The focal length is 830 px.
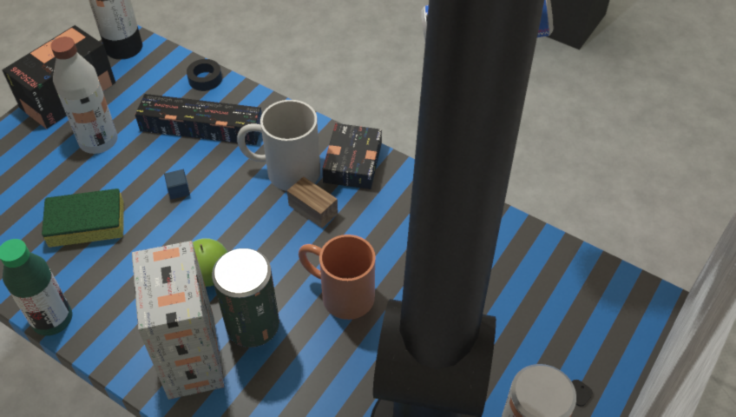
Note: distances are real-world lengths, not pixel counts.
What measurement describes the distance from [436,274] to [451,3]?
234 millimetres

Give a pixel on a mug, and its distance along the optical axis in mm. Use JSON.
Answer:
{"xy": [344, 264], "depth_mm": 1043}

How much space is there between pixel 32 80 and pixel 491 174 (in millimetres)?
837

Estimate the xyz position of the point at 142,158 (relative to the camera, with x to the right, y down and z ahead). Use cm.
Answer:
(-32.5, -7.2, 119.0)

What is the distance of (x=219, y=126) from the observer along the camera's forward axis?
1186 mm

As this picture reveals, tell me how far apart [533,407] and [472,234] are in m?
0.289

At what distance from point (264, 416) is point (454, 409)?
284 millimetres

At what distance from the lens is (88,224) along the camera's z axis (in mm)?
1080

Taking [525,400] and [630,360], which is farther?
[630,360]

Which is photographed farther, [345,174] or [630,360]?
[345,174]

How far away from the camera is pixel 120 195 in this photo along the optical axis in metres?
1.120

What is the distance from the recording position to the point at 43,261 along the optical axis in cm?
95.2

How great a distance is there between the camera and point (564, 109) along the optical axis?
2.274m

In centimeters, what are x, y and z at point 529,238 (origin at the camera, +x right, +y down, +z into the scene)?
(21.5, 4.0, 110.4)

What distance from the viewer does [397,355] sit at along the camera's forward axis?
73.4cm

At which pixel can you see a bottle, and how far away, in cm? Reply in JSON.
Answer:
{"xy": [34, 288], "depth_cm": 93.7}

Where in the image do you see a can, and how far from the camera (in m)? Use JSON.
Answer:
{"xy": [246, 296], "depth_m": 0.910}

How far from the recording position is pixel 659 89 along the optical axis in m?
2.321

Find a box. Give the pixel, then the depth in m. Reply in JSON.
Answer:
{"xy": [352, 155], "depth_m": 1.153}

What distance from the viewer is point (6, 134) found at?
121.9 cm

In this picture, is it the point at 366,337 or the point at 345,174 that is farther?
the point at 345,174
